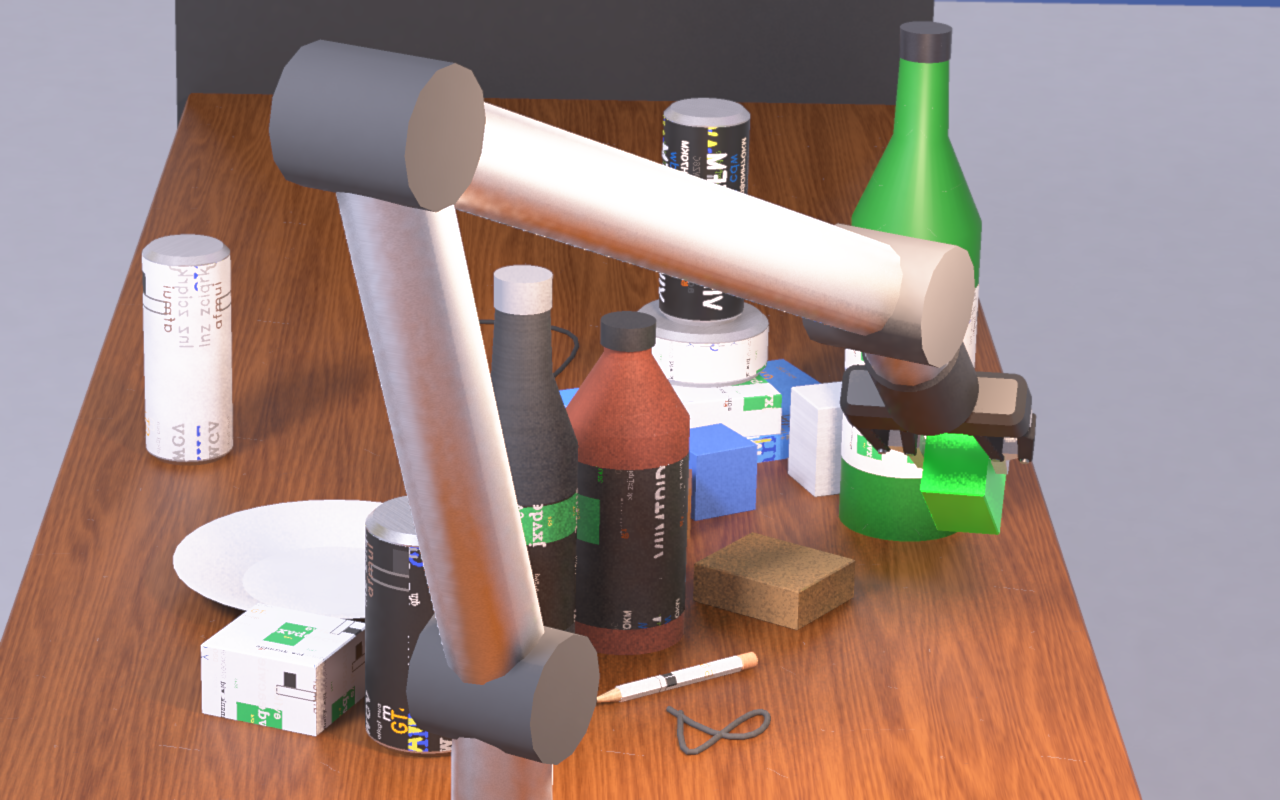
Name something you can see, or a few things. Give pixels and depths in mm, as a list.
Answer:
- box [774,580]: 2142 mm

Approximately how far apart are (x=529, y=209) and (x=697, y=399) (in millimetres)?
815

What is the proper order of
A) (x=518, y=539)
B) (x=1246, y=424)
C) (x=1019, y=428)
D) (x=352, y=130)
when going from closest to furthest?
(x=352, y=130), (x=518, y=539), (x=1019, y=428), (x=1246, y=424)

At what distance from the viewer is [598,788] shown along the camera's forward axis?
194.0 centimetres

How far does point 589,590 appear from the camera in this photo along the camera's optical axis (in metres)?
2.091

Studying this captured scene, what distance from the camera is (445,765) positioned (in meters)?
1.962

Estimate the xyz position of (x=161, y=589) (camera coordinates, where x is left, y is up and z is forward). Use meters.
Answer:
(0.270, -0.107, 2.171)

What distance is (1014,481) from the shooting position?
236.3 centimetres

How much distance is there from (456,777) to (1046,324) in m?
3.455

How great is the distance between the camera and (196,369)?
2332 millimetres

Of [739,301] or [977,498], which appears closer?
[977,498]

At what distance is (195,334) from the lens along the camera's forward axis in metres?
2.324

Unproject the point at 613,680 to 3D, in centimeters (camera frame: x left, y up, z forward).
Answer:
(1.4, -15.1, 206.6)

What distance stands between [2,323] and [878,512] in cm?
287.8

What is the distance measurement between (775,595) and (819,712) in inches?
4.71

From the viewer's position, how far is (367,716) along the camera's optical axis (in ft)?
6.504

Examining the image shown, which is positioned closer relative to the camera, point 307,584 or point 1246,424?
point 307,584

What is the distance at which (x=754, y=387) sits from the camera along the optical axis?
93.97 inches
